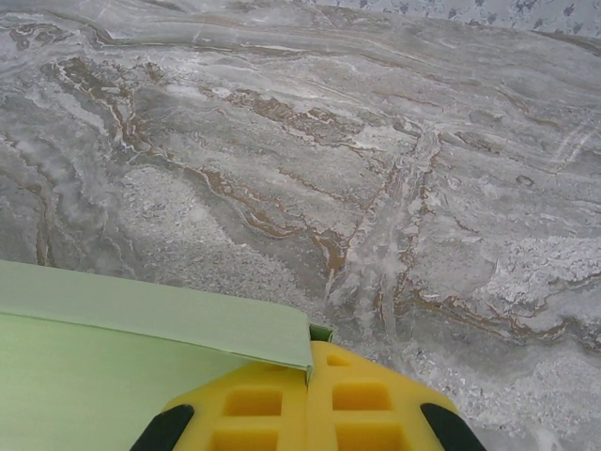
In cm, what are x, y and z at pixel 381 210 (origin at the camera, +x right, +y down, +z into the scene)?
(5.8, -1.1, 26.4)

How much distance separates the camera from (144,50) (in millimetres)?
352

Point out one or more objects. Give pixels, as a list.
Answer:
- paper box [113, 377]

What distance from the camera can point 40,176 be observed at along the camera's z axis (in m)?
0.255

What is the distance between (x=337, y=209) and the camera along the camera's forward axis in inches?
10.31

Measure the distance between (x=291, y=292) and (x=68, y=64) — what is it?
29.9 cm

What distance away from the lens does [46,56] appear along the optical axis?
1.092 feet

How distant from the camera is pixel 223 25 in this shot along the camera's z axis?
0.392 meters

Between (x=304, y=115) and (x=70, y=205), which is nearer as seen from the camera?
(x=70, y=205)

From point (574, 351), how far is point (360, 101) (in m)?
0.249

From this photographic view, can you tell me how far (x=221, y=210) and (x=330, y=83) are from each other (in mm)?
179

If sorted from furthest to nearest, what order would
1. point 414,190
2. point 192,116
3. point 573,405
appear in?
1. point 192,116
2. point 414,190
3. point 573,405

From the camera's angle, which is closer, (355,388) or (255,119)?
(355,388)

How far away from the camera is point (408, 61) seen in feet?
1.259

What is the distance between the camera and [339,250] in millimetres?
242

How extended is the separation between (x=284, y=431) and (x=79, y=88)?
0.350 metres

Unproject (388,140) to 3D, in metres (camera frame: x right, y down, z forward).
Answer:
(0.073, -0.072, 0.309)

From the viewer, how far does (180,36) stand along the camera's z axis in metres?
0.372
